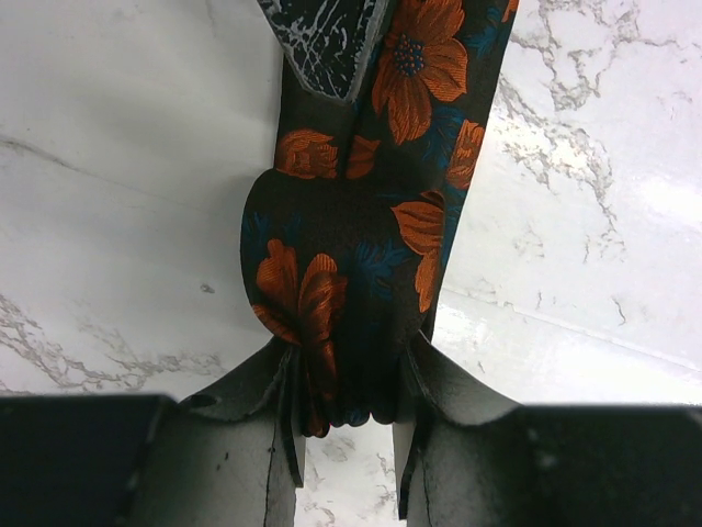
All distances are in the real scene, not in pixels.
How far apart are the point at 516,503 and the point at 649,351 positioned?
0.181m

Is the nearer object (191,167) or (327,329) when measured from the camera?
(327,329)

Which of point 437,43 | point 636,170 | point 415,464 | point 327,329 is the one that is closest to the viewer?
point 415,464

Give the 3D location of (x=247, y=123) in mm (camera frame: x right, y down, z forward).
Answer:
(-37, -47, 143)

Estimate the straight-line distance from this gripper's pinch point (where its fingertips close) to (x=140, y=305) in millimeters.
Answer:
77

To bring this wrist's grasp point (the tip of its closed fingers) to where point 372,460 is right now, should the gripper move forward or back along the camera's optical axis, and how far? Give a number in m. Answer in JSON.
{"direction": "forward", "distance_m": 0.032}

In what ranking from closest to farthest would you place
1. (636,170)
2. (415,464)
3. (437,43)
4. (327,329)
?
(415,464), (327,329), (437,43), (636,170)

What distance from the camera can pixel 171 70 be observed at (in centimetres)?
13.7

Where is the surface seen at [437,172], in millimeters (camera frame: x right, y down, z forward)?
(26, -30, 140)

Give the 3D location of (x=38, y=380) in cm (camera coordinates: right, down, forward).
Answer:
(-11.9, 4.3, 15.9)

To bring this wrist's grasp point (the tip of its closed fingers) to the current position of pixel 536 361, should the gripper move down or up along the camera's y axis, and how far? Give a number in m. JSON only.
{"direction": "down", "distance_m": 0.021}

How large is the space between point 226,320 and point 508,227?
0.362 feet

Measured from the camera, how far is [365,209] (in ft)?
0.354

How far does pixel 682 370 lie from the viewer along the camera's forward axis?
185mm

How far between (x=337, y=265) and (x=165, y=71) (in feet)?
0.299

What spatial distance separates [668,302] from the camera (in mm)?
175

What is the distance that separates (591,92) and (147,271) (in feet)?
0.556

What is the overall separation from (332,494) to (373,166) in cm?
13.9

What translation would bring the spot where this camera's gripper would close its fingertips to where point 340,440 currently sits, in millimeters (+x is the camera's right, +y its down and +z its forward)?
(-5, 54, 28)

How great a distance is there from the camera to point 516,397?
18.0 centimetres

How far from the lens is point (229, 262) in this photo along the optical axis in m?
0.154

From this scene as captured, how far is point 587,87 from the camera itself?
0.492ft

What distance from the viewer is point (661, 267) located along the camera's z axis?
0.171 metres

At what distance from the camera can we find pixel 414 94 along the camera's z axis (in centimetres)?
13.3

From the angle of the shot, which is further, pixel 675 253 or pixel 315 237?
pixel 675 253

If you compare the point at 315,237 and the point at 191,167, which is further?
the point at 191,167

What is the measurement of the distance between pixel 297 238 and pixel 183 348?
0.276 ft
